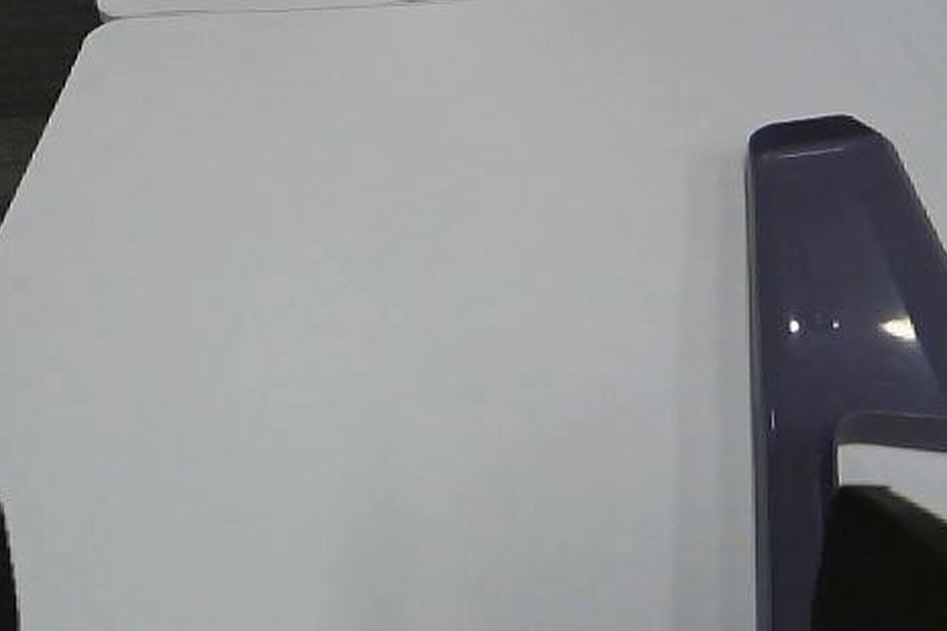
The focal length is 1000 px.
Measure the gap from the fingertips to the dustpan. -> approximately 14.9 inches
